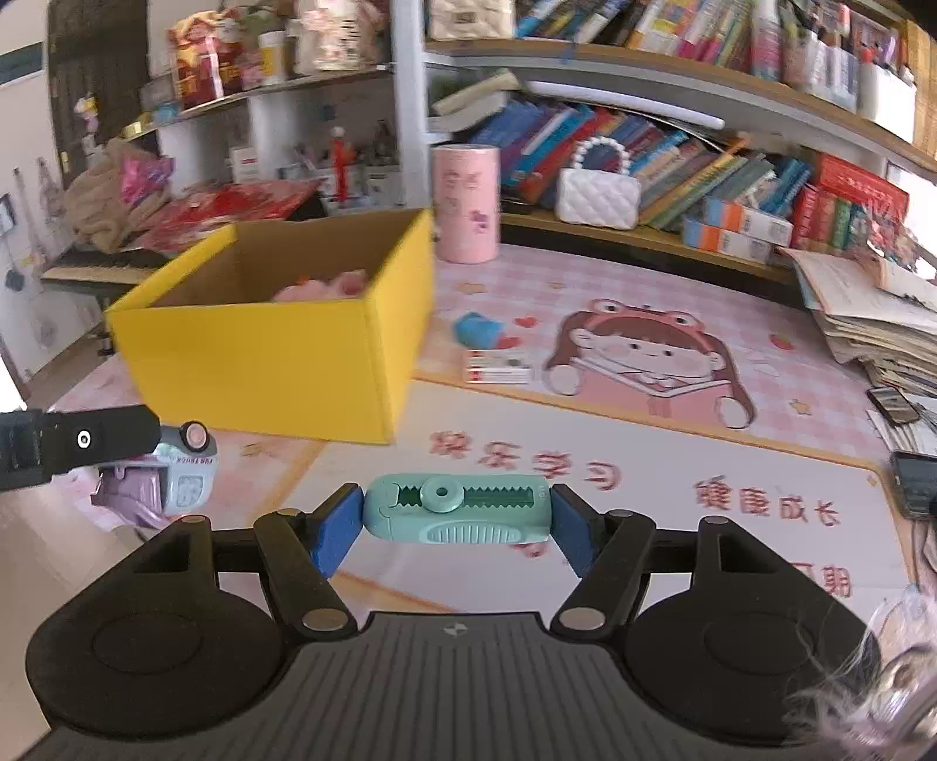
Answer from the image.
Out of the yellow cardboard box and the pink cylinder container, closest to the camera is the yellow cardboard box.
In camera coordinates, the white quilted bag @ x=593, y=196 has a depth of 59.7 cm.
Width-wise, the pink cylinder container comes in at 8.7 cm.
